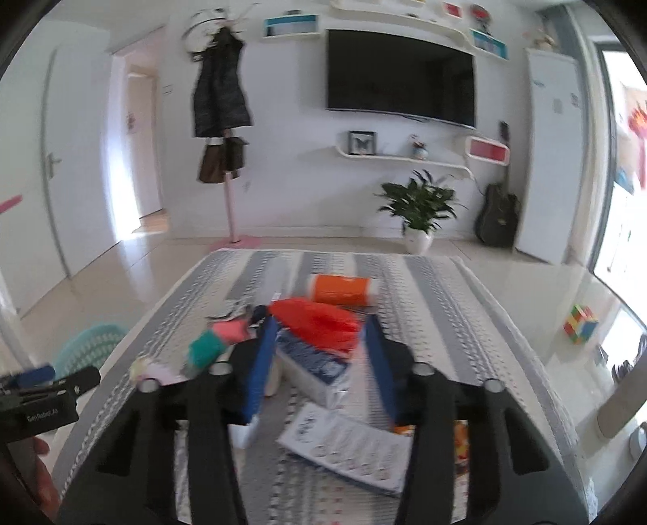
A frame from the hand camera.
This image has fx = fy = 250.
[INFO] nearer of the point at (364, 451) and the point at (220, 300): point at (364, 451)
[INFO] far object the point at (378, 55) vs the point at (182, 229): point at (182, 229)
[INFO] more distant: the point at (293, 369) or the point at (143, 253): point at (143, 253)
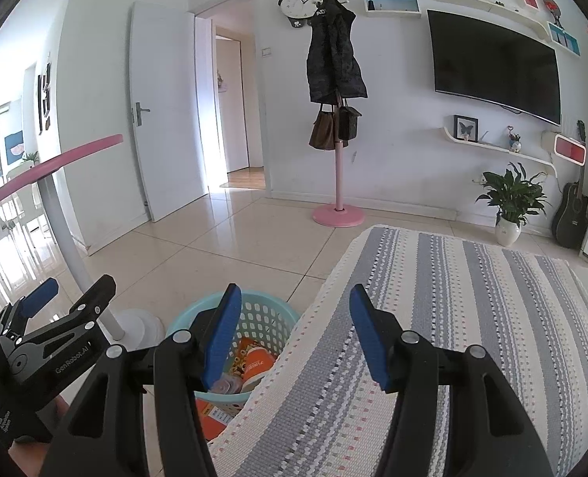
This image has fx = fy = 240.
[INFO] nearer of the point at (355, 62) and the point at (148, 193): point at (355, 62)
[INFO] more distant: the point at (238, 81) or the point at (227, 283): point at (238, 81)
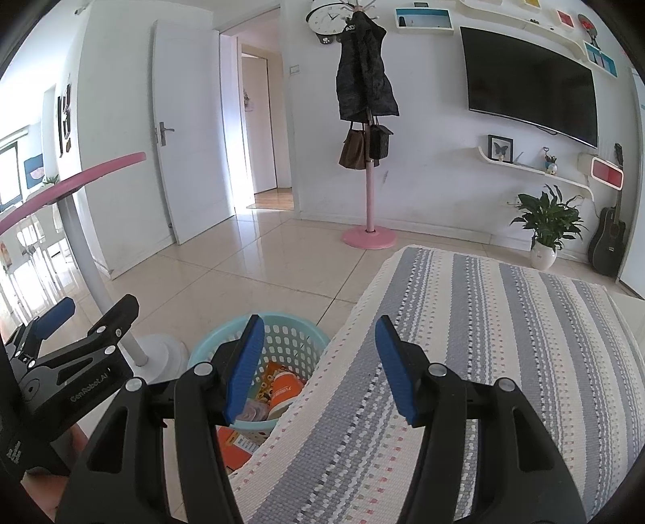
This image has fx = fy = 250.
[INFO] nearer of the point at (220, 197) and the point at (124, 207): point at (124, 207)
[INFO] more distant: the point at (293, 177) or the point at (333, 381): point at (293, 177)
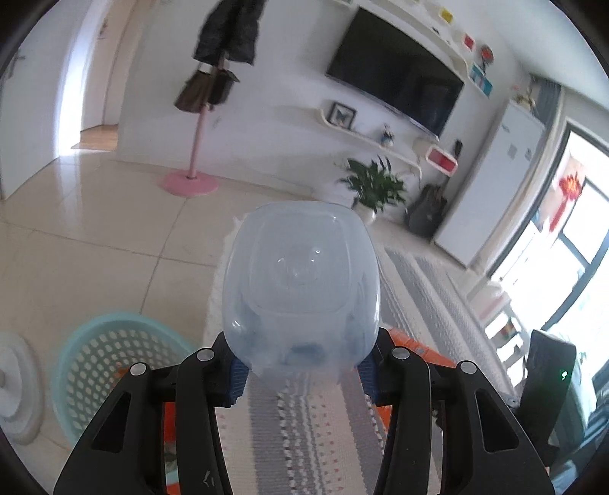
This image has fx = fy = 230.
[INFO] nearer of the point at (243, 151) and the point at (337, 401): point at (337, 401)
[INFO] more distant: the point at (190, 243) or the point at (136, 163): point at (136, 163)
